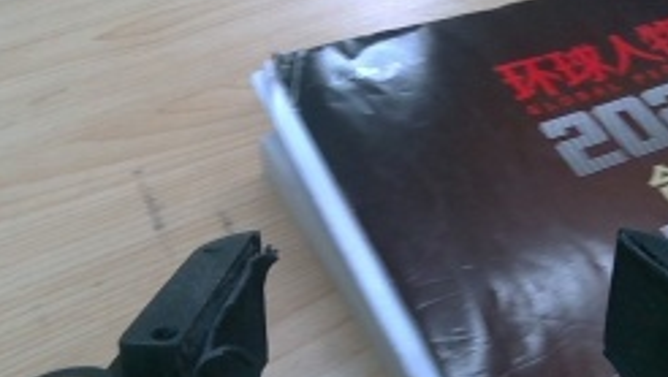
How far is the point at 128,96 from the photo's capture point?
24.6 cm

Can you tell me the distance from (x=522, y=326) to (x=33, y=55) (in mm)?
228

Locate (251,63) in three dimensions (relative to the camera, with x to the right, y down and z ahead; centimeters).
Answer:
(-3.4, -5.2, 25.8)

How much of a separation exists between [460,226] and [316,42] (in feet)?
0.451

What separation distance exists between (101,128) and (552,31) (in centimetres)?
17.1

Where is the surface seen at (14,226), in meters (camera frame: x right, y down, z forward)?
(-0.108, 0.013, 0.208)

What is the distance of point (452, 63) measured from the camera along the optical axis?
0.198 m

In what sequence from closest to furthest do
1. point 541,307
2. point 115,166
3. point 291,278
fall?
1. point 541,307
2. point 291,278
3. point 115,166

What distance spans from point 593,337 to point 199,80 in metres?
0.183

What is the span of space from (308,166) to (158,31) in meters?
0.136

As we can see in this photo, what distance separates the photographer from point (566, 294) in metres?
0.146

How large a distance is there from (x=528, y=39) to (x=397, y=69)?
4.9 cm

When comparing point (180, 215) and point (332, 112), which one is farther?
point (180, 215)

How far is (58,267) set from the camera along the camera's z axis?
0.647 feet

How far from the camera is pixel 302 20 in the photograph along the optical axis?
0.276 metres

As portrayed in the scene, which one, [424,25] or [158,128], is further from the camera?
[158,128]

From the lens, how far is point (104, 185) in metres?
0.218

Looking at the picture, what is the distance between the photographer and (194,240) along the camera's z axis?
203 mm

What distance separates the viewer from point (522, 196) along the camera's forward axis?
163 mm

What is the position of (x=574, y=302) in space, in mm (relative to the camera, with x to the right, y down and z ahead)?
(62, 29, 145)

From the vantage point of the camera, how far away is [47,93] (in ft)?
0.813

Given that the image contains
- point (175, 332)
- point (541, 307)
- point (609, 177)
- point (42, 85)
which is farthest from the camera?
point (42, 85)
